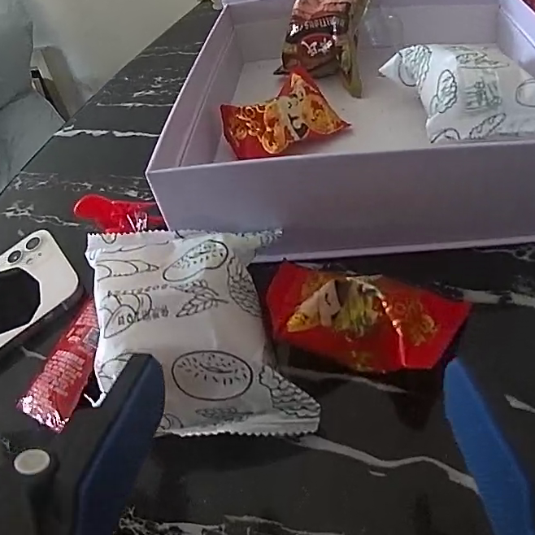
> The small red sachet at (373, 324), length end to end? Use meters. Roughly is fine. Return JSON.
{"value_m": 0.07}
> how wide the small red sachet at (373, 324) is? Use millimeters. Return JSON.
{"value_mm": 37}
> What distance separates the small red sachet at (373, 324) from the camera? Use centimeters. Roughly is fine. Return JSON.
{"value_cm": 18}
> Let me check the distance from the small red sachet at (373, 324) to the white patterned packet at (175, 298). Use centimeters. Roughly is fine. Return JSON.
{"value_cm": 7}
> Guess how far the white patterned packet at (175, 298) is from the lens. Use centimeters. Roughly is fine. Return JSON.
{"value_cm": 17}
